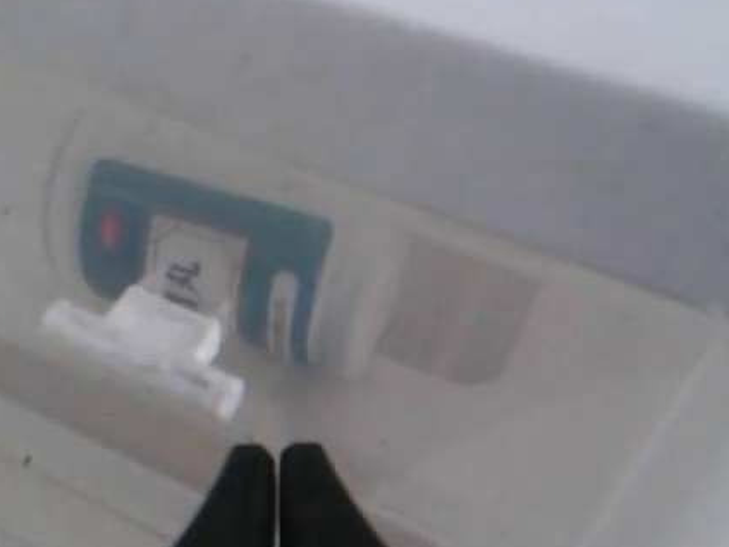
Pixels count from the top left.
Prompt: How far from the camera would you say pixel (700, 221) is? Answer in cm. Answer in JSON.
Response: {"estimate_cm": 6.5}

Prompt: How far from the camera would you say pixel (642, 81) is? Answer in cm. Answer in JSON.
Response: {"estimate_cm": 6.3}

Prompt: How far from the camera would you say pixel (647, 40) is? Answer in cm. Answer in JSON.
Response: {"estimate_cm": 6.7}

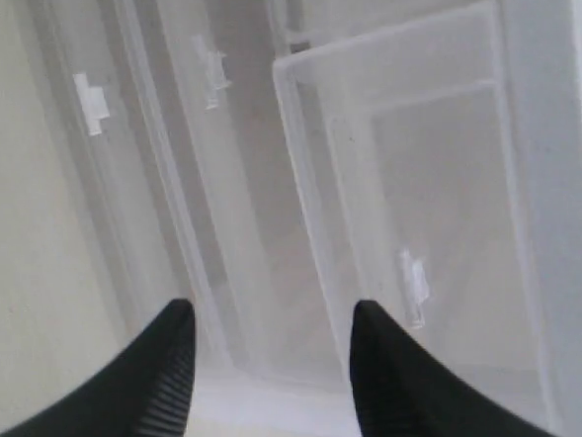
Prompt: How far from the camera would you say pixel (567, 212) is? Answer in cm. Answer in JSON.
Response: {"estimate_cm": 15.5}

Prompt: How far from the camera would you say pixel (50, 259) is? Answer in cm. Answer in JSON.
Response: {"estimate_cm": 23.9}

Prompt: How far from the camera would you say pixel (48, 212) is? Answer in cm. Answer in JSON.
Response: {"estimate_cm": 24.1}

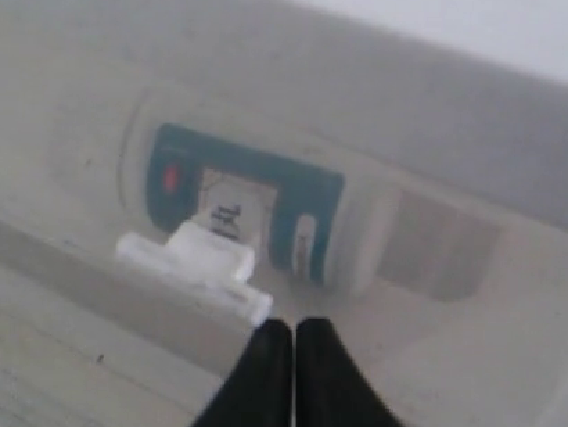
Prompt: How far from the camera would you say pixel (381, 380) is? Answer in cm. Answer in JSON.
Response: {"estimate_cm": 12.9}

Prompt: How far from the camera would you say pixel (291, 383) is? Answer in cm. Answer in JSON.
Response: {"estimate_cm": 9.6}

Prompt: How far from the camera would you say pixel (51, 15) is? Answer in cm. Answer in JSON.
Response: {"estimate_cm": 9.4}

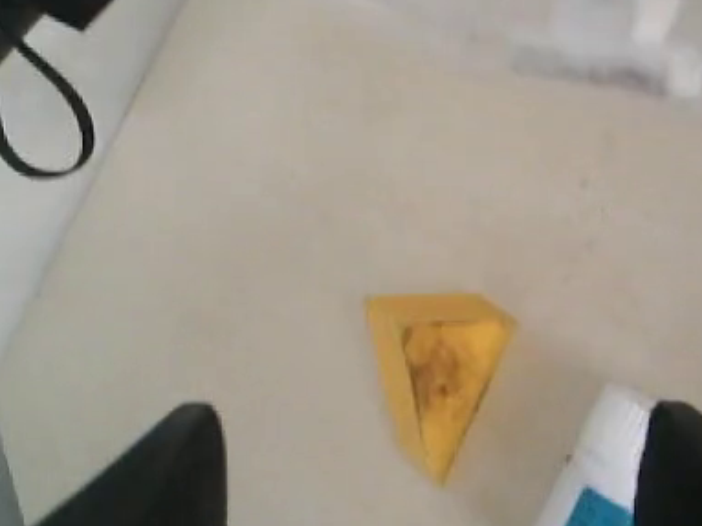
Prompt: How far from the camera would you say pixel (607, 427) is? Answer in cm. Answer in JSON.
Response: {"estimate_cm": 24.7}

Prompt: How far from the camera would you say pixel (120, 343) is? Answer in cm. Answer in JSON.
Response: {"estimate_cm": 69.8}

Prompt: How far from the camera would you say pixel (594, 301) is? Answer in cm. Answer in JSON.
Response: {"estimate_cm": 31.0}

